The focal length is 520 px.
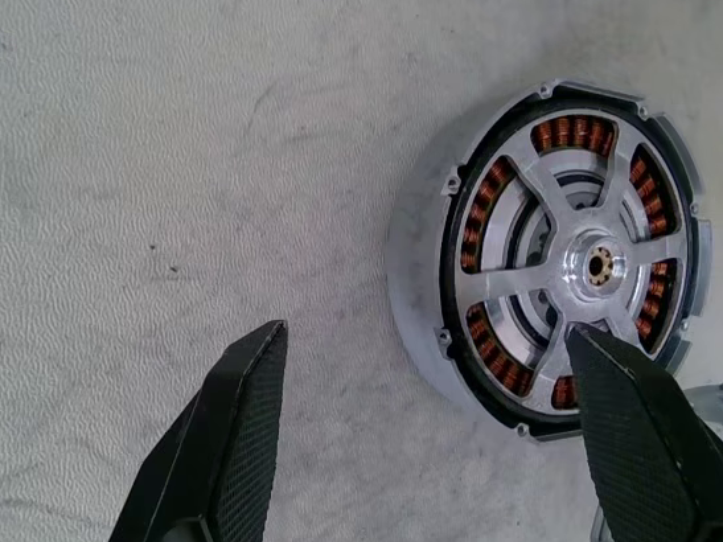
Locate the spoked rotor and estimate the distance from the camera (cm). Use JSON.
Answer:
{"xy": [572, 261], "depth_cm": 14.2}

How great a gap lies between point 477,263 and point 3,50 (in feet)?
0.387

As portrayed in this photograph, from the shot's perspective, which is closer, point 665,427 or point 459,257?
point 665,427

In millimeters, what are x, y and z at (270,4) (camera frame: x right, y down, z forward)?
(-23, -68, 131)

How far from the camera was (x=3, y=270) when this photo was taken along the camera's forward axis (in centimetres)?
11.0

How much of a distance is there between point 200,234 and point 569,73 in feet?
0.414

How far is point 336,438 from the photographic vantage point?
0.137 m

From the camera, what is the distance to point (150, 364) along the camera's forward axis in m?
0.122

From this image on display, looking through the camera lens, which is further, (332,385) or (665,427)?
(332,385)

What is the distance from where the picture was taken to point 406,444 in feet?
0.476

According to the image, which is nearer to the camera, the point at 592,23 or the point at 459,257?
the point at 459,257

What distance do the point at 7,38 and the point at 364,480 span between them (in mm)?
133

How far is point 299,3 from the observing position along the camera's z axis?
133mm

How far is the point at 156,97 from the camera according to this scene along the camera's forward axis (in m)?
0.121

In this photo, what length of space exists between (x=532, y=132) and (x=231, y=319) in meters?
0.093

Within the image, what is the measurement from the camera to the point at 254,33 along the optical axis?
130 millimetres

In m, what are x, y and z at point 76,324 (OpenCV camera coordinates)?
(-0.063, 0.012, 0.116)

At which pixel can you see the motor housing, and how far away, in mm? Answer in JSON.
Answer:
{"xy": [414, 275], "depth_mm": 135}

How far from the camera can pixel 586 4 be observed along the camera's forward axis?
16.9cm
